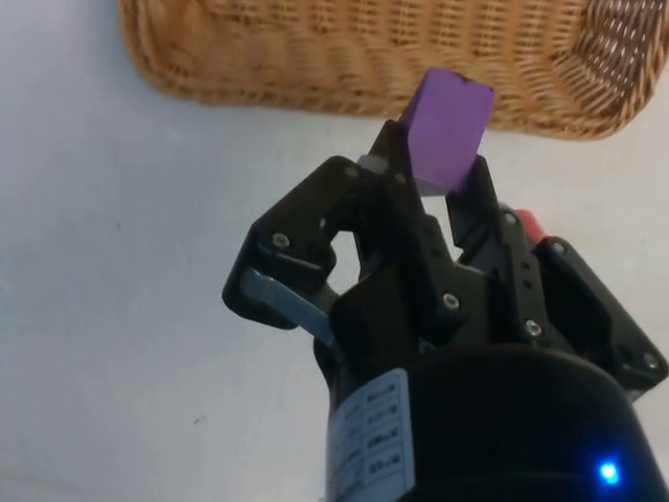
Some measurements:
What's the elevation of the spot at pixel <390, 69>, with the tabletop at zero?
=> 1.6 inches
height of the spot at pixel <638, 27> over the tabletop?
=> 1.9 inches
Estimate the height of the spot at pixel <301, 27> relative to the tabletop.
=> 0.8 inches
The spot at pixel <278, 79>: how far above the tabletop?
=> 2.4 inches
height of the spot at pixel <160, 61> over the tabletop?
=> 2.7 inches
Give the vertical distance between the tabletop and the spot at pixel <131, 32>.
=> 2.8 inches
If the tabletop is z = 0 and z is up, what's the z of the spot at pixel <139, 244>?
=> 0.0 inches
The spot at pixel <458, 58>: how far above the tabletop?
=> 0.9 inches
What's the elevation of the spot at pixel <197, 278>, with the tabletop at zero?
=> 0.0 inches
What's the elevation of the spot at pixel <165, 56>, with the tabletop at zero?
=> 2.5 inches
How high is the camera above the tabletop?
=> 15.9 inches
